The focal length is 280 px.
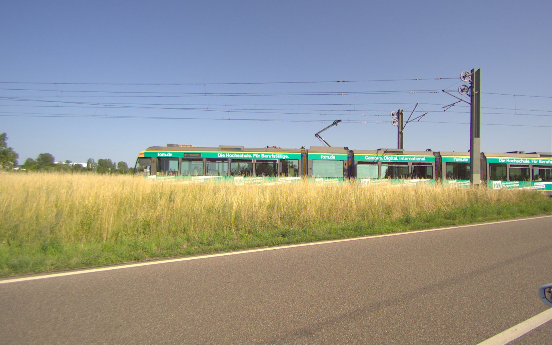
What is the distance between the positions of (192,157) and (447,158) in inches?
746

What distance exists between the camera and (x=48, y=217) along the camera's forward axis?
6027 millimetres

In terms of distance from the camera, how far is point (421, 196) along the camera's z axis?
11.5 meters

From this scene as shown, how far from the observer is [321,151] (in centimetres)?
2077

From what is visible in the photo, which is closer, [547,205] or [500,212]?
[500,212]

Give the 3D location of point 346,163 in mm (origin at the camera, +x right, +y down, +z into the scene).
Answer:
(5584, -905, 23138)

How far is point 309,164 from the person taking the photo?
20.6 m

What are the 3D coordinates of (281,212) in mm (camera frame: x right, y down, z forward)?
(111, 1116, 8589)

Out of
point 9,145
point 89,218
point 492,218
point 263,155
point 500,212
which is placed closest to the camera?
point 89,218

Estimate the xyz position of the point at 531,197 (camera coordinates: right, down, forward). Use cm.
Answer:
(1274, 108, 1423)

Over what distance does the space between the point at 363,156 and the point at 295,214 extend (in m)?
14.0

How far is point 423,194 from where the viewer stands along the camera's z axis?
38.8 feet

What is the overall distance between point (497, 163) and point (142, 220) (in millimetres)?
27752

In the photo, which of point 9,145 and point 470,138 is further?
point 9,145

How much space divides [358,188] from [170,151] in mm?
13653

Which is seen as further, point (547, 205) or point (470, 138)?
point (470, 138)

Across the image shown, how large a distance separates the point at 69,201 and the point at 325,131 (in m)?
17.4

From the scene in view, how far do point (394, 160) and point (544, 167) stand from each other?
43.3ft

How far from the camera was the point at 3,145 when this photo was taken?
2128 inches

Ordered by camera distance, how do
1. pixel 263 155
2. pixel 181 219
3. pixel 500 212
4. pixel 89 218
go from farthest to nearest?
pixel 263 155 → pixel 500 212 → pixel 181 219 → pixel 89 218

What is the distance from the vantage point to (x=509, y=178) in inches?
840

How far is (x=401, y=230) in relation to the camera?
25.0 ft

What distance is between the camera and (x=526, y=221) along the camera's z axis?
9.37 metres
